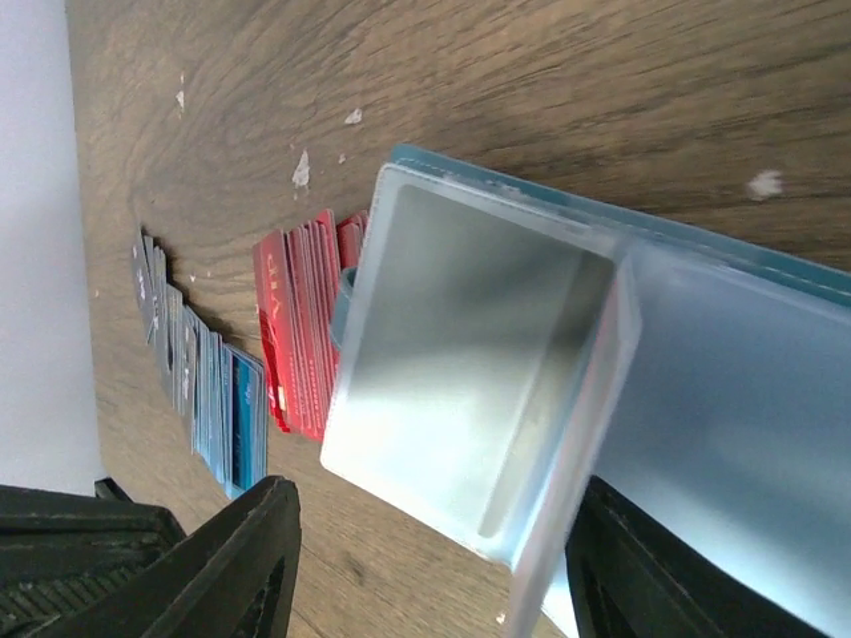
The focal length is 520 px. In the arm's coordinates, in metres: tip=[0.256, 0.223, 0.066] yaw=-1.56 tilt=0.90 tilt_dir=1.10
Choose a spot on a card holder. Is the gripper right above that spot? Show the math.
Card holder: pixel (466, 332)
Spot straight below the gripper: (558, 458)
Offset right in the picture ≈ -0.020 m
Offset up in the picture ≈ 0.029 m
Picture right, in the arm's axes = (cos(yaw), sin(yaw)) = (cos(-1.56), sin(-1.56)) = (0.011, -1.000)
Picture up, in the arm's axes = (-sin(yaw), cos(yaw)) = (1.000, 0.011)
Move = offset right × picture right + offset up × picture up = -0.020 × (0.011, -1.000) + 0.029 × (1.000, 0.011) = (0.029, 0.020) m
Target = tip + move = (0.256, 0.223) + (0.029, 0.020) = (0.285, 0.243) m
Distance to move = √(0.029² + 0.020²) = 0.035 m
Lined up (within 0.02 m)? 0.035 ≥ 0.02, so no
